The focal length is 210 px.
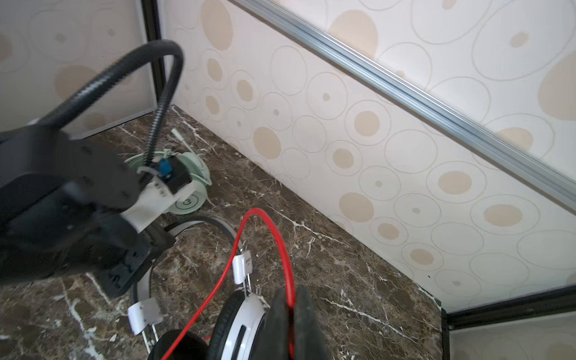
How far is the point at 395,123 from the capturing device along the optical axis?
45.2 centimetres

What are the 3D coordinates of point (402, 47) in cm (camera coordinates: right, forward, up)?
(20.6, 37.4, 22.4)

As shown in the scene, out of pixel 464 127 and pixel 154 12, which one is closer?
pixel 464 127

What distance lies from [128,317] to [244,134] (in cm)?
51.3

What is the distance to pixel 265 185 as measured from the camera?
69.4 centimetres

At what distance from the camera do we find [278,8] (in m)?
0.425

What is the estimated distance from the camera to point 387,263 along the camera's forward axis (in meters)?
0.664

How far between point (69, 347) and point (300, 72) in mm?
656

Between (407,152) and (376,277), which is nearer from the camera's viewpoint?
(407,152)

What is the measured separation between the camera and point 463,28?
12.76 inches

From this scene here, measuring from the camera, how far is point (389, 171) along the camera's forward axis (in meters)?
0.516

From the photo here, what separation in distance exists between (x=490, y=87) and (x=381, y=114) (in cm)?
17.5

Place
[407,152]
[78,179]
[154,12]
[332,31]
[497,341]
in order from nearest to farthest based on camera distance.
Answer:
[78,179] < [332,31] < [407,152] < [497,341] < [154,12]

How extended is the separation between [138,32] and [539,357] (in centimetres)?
124.9

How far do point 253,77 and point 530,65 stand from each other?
0.537 metres

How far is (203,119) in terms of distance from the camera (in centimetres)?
76.2

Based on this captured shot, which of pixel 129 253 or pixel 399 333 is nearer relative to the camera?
pixel 129 253

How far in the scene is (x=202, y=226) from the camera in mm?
548

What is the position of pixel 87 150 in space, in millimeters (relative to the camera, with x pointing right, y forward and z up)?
(-145, 155, 20)

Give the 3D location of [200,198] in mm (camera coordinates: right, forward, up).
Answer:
(-220, 536, -43)

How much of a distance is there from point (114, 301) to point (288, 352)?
511 mm

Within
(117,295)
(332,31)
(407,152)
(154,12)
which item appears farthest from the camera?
(154,12)

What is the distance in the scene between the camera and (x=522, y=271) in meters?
0.474
